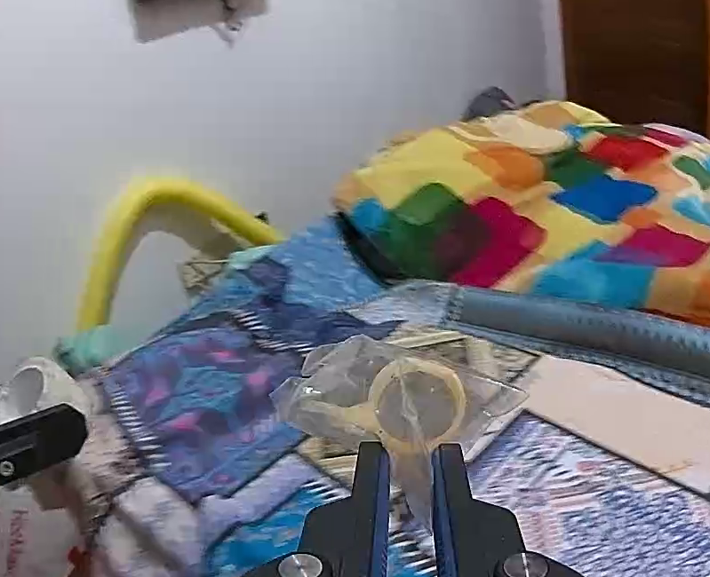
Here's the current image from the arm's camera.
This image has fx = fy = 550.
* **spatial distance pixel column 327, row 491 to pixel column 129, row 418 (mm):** 225
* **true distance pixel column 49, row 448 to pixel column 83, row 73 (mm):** 1152
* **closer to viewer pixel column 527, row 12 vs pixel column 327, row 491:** pixel column 327, row 491
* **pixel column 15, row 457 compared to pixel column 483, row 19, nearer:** pixel column 15, row 457
